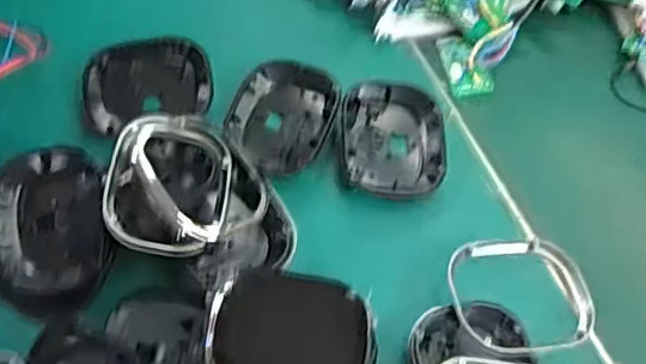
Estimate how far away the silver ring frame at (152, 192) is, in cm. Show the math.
Endpoints: (166, 113), (166, 256)
Physical span ≈ 14.7 cm
Span in the image = 256 - 113 = 143 px
Focal length ≈ 660 px
Distance from the camera = focal length · physical span / span in the image = 660 · 14.7 / 143 = 67.8 cm
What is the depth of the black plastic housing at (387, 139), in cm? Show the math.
Endpoints: (393, 83), (393, 198)
Physical span ≈ 12.8 cm
Span in the image = 198 - 83 = 115 px
Distance from the camera = focal length · physical span / span in the image = 660 · 12.8 / 115 = 73.5 cm
